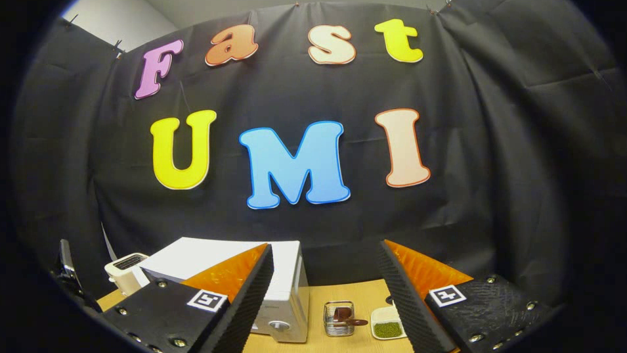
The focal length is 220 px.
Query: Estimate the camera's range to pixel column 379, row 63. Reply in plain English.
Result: It's about 65.9 centimeters away.
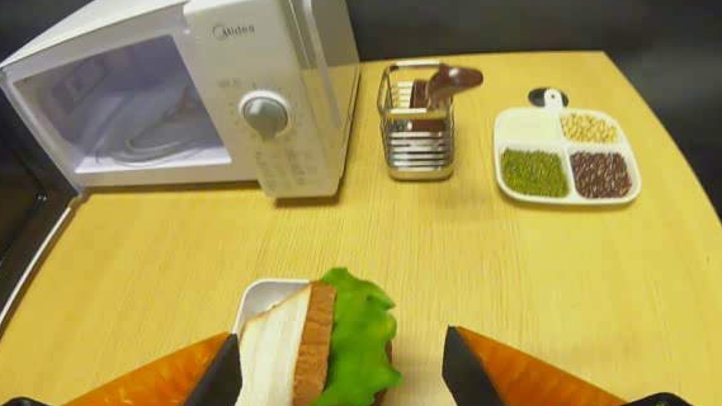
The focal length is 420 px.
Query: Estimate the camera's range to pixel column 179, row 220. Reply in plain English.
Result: It's about 43.8 centimeters away.
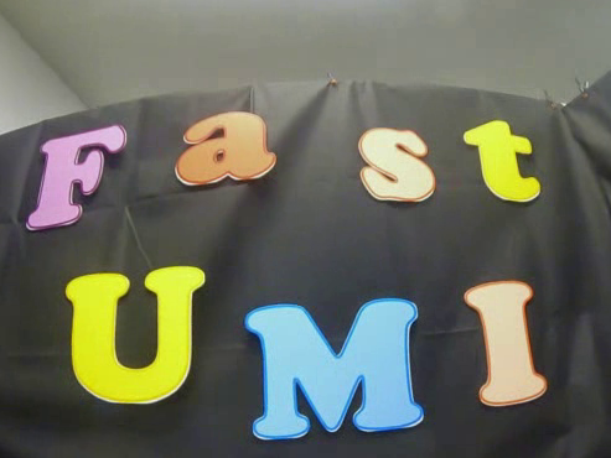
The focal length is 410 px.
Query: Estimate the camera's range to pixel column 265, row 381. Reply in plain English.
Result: It's about 68.7 centimeters away.
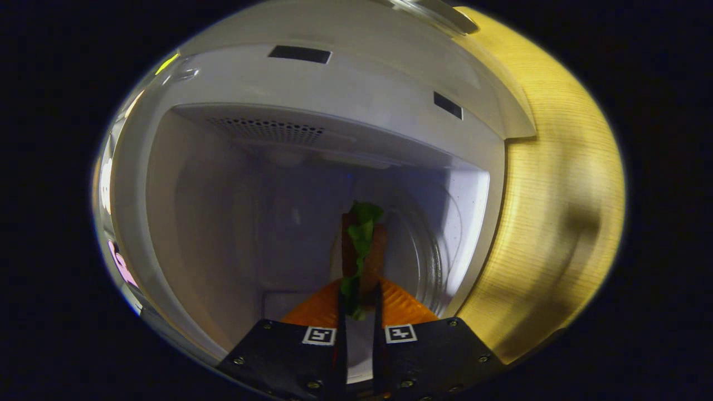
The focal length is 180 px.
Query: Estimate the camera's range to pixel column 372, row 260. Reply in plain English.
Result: It's about 11.3 centimeters away.
